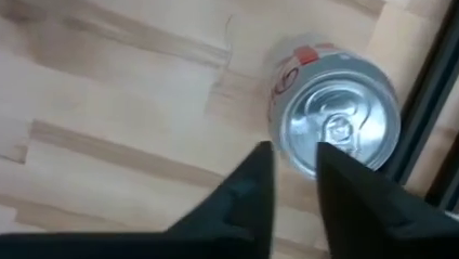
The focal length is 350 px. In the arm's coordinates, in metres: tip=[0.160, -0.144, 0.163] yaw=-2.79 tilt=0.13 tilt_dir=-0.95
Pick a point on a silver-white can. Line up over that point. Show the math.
Silver-white can: pixel (342, 122)
Where the gripper would land: (297, 113)
Offset right in the image: about 0.021 m
Offset up in the image: about -0.004 m
Image right, in the arm's axes = (cos(yaw), sin(yaw)) = (cos(-2.79), sin(-2.79)) = (-0.939, -0.344)
Image up, in the arm's axes = (-sin(yaw), cos(yaw)) = (0.344, -0.939)
Move = offset right * image right + offset up * image up = 0.021 * (-0.939, -0.344) + (-0.004) * (0.344, -0.939) = (-0.021, -0.003) m
Target = tip + move = (0.160, -0.144) + (-0.021, -0.003) = (0.139, -0.147) m
Distance to move = sqrt((-0.021)^2 + (-0.003)^2) = 0.021 m
Already lined up (within 0.02 m)? 0.021 >= 0.02, so no
